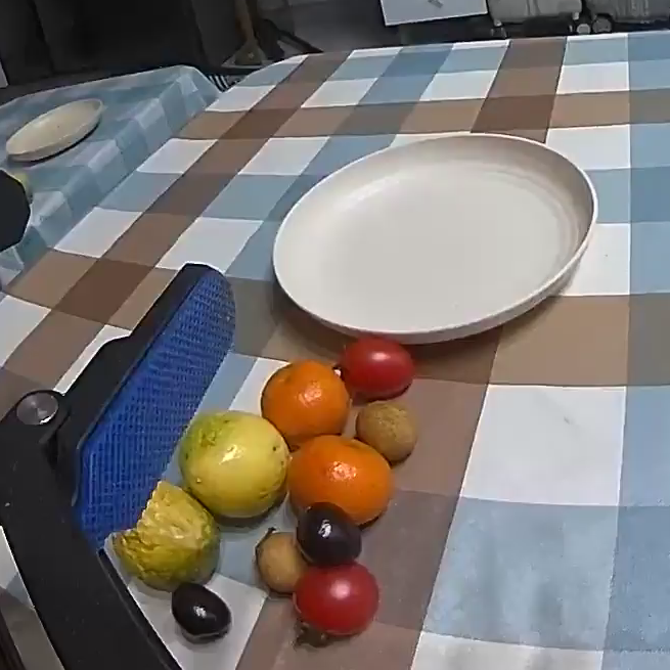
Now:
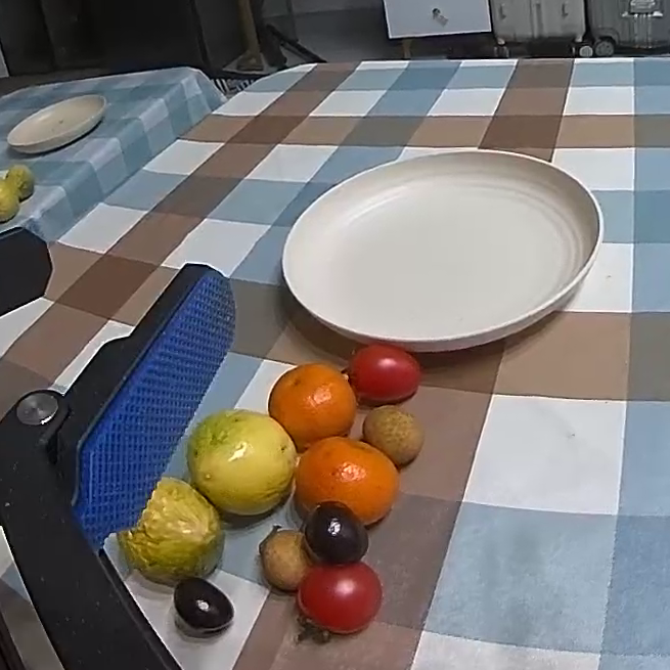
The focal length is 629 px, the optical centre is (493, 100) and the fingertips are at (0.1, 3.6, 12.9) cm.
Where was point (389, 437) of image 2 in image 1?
[382, 433]
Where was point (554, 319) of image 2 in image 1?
[551, 304]
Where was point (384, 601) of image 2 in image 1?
[381, 602]
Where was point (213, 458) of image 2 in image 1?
[204, 460]
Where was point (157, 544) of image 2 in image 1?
[150, 550]
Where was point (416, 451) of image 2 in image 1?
[411, 446]
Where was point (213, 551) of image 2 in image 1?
[209, 555]
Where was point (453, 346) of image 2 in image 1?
[447, 336]
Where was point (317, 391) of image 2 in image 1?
[308, 388]
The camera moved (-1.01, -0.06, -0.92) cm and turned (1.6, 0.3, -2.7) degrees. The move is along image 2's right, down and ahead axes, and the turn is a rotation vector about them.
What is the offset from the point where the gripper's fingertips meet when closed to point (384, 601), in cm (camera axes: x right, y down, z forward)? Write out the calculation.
In image 1: (381, 602)
Lens distortion: too large to triangulate
Depth ≈ 19.2 cm
Right of the camera ≈ -4.5 cm
Down from the camera ≈ 20.4 cm
From the fingertips = (right, down, depth) - fingertips = (-4.5, 20.4, 19.2) - (0.1, 3.6, 12.9) = (-4.6, 16.8, 6.3) cm
Between the fingers? no
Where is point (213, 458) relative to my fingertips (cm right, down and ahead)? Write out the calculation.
In image 1: (204, 460)
Lens distortion: too large to triangulate
Depth ≈ 21.7 cm
Right of the camera ≈ -12.0 cm
Down from the camera ≈ 15.3 cm
From the fingertips = (right, down, depth) - fingertips = (-12.0, 15.3, 21.7) - (0.1, 3.6, 12.9) = (-12.1, 11.7, 8.8) cm
Between the fingers? no
